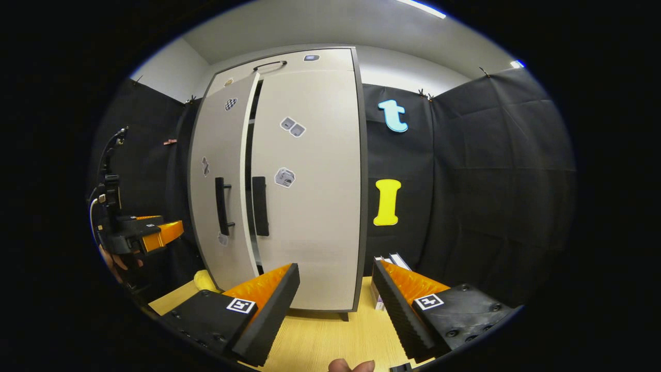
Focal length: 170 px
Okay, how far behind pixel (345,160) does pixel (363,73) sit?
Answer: That's about 25.6 in.
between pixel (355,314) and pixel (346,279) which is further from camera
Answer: I'd go with pixel (355,314).
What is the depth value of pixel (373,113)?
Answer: The camera is 37.6 in from pixel (373,113).
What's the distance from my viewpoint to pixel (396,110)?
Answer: 37.9 in or so.
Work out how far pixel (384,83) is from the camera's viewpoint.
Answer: Around 39.2 in.
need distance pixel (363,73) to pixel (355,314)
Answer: Straight line: 67.2 in.
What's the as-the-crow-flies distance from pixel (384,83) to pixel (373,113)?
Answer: Roughly 15.5 in in a straight line.
